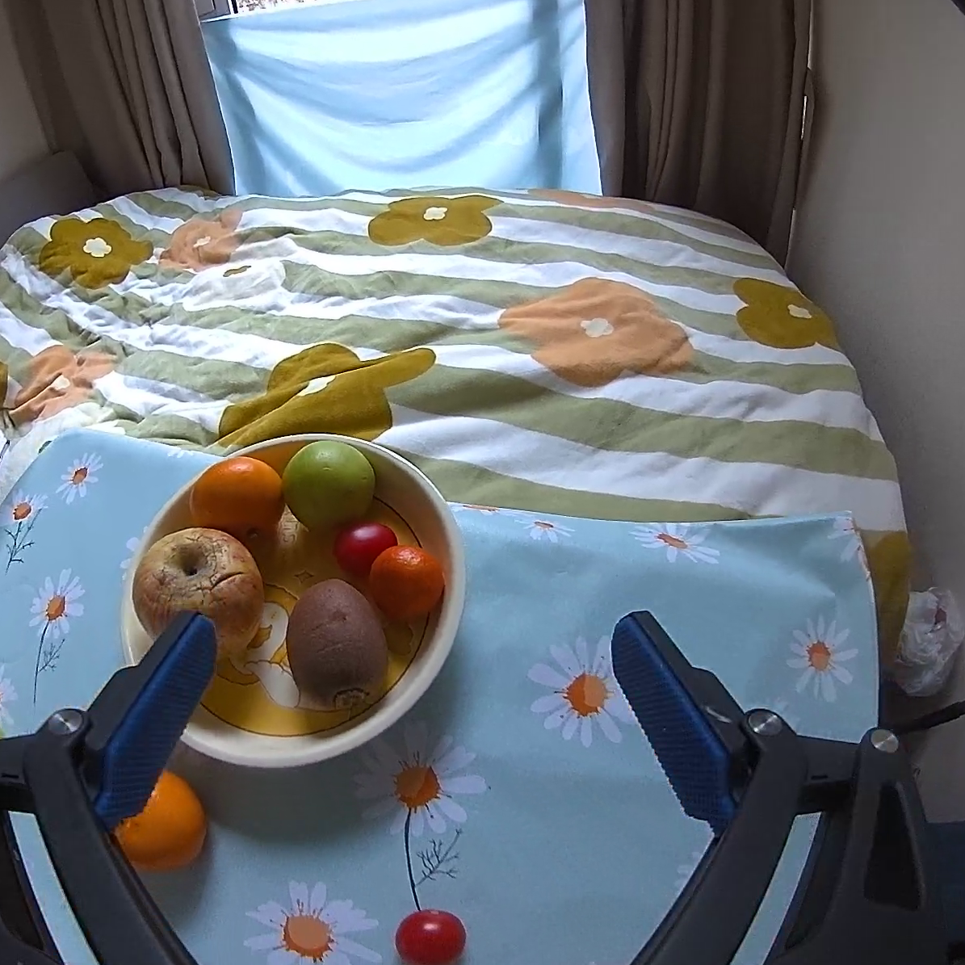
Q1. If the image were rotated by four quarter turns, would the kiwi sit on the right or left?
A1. left

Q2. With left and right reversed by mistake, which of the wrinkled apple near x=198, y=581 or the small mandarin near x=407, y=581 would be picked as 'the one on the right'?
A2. the wrinkled apple

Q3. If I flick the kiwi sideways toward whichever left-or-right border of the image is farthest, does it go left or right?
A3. right

